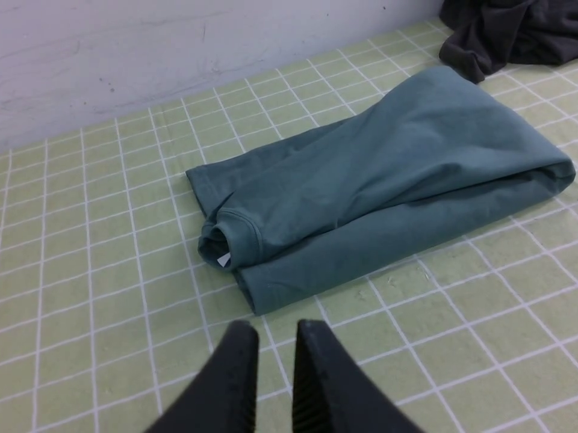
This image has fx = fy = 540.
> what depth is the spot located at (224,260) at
45.4 cm.
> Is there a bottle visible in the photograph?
No, there is no bottle visible in the photograph.
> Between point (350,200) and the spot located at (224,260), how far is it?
12.0 cm.
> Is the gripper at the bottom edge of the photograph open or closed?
Slightly open
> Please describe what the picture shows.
The picture shows a loosely folded, dark teal piece of fabric lying on a pale surface with a grid of lines, with a dark item in the upper right corner and blurred dark gripper tips at the bottom edge.
